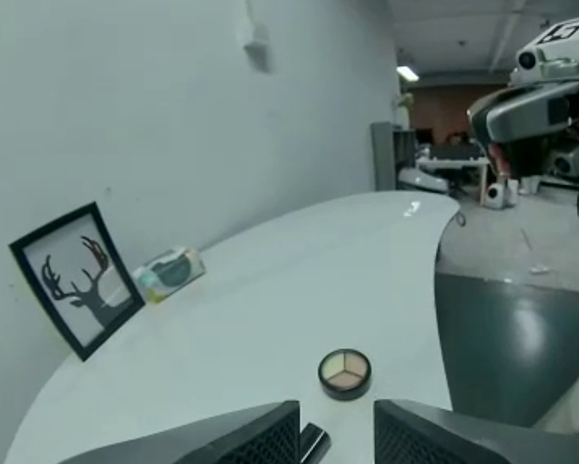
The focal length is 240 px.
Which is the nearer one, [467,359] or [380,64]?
[467,359]

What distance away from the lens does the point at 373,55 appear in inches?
62.24

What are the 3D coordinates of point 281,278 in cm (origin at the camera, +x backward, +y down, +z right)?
(-40.9, 7.7, -1.5)

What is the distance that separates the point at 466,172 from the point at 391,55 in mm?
2651

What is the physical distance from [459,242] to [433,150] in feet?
6.768

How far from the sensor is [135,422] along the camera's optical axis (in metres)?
0.194

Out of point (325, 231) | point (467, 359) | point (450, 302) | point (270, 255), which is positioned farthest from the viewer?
point (450, 302)

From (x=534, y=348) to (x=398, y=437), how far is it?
1397 millimetres

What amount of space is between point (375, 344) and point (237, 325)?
0.184m

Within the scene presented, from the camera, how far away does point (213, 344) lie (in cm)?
28.7

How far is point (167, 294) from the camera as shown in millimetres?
434

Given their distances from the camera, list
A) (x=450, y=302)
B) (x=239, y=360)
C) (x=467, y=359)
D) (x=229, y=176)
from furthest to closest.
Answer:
(x=450, y=302), (x=467, y=359), (x=229, y=176), (x=239, y=360)

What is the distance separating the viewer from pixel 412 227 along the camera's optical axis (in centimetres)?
49.6

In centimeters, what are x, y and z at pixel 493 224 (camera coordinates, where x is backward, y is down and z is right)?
(-228.7, -18.6, 233.8)

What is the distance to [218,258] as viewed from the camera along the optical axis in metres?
0.558

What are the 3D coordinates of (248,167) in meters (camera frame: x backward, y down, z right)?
(-0.767, -0.196, -0.125)

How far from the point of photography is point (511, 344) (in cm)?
80.7

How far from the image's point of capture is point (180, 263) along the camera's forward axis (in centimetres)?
45.7

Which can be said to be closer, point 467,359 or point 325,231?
point 325,231

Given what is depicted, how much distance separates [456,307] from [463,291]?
0.646 ft

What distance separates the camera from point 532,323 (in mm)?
870

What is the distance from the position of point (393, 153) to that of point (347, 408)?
64.80 inches

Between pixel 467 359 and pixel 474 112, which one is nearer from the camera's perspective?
pixel 474 112
